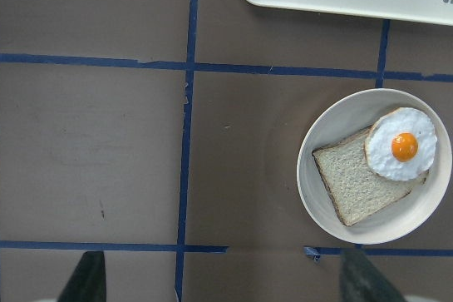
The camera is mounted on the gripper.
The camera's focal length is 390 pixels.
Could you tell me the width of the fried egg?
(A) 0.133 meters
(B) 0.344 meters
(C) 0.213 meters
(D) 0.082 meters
D
